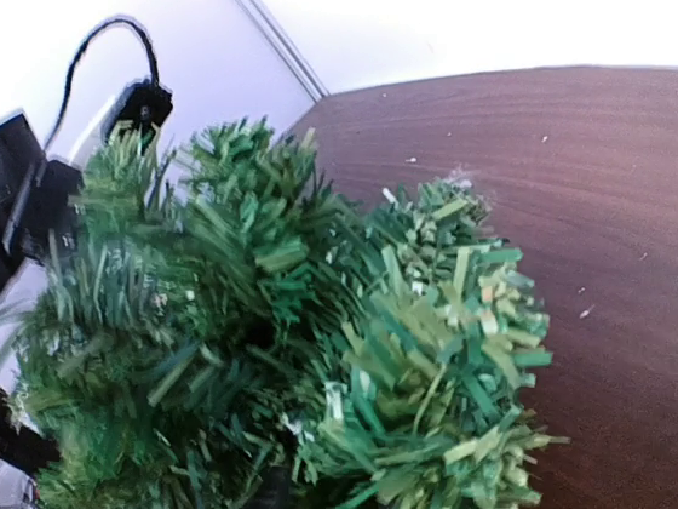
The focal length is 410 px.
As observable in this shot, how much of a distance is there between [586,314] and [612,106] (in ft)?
0.706

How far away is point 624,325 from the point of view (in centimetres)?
18.3

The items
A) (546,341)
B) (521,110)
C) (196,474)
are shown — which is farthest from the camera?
(521,110)

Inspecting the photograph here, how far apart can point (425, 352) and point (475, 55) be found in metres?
0.518

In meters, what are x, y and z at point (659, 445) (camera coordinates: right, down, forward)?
(0.148, 0.086, 0.134)

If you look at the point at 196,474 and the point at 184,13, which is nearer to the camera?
the point at 196,474

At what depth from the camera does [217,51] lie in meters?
0.663

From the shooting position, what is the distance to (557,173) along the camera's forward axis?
283 mm

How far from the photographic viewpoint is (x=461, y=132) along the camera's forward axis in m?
0.395

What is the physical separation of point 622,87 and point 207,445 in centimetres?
41.6

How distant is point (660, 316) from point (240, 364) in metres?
0.209

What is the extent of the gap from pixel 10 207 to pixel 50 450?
0.366 metres

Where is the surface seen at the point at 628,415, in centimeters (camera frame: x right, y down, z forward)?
(14.0, 7.6, 15.3)

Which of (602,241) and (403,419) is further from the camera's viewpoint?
(602,241)

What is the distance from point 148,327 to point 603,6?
0.475 m

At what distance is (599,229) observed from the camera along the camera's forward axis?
230 mm

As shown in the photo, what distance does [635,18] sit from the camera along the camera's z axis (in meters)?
0.294

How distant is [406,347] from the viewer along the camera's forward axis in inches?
3.41

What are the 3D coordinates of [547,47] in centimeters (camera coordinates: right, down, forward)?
(24.7, -24.3, 40.0)

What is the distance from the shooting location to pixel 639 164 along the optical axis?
0.789 ft

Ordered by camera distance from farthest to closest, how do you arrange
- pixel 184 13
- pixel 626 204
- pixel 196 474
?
pixel 184 13 → pixel 626 204 → pixel 196 474

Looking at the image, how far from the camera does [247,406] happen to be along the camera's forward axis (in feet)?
0.382
